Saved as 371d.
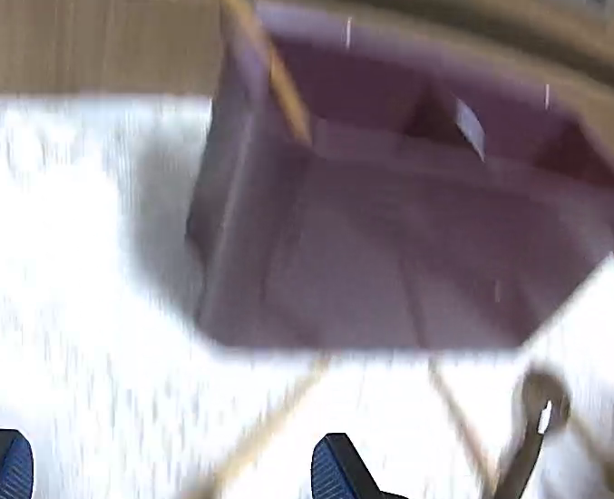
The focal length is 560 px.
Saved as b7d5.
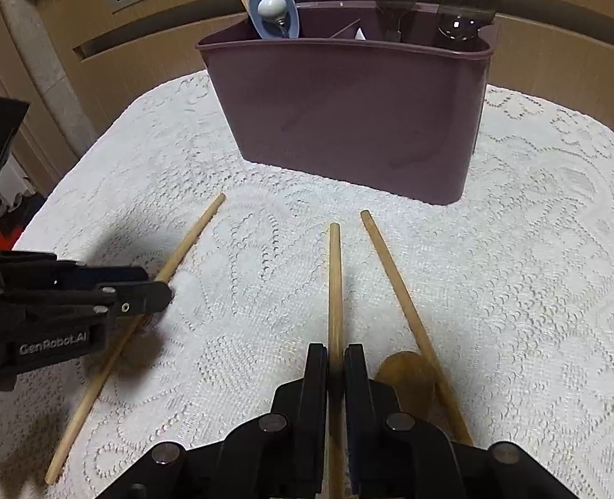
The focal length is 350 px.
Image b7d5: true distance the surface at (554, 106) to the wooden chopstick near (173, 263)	35.1 centimeters
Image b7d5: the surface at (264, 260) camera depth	20.8 centimeters
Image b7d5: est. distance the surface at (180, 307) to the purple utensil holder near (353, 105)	15.5 centimeters
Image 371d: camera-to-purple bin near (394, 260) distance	18.9 centimeters
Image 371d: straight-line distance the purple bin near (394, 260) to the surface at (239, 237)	5.3 centimeters
